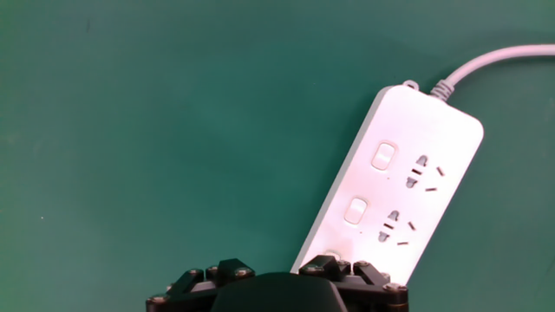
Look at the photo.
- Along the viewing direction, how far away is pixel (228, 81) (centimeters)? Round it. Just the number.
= 28
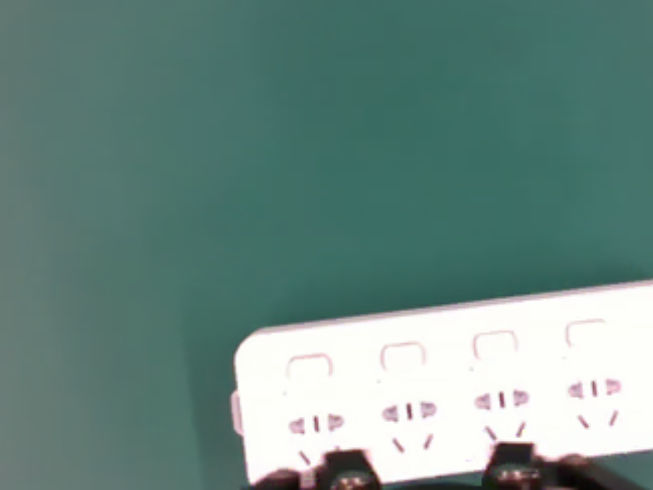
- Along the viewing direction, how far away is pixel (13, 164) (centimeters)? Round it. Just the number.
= 46
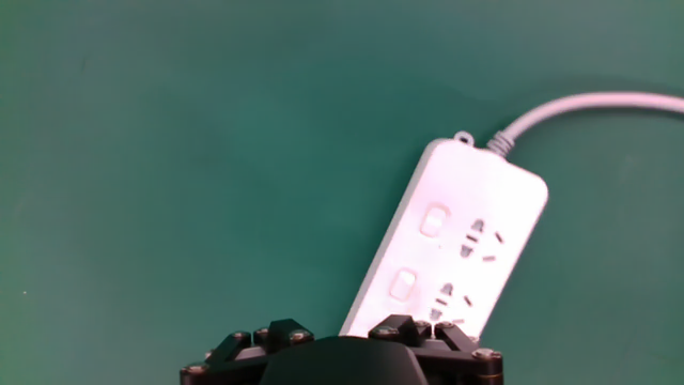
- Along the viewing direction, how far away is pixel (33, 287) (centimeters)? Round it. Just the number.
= 30
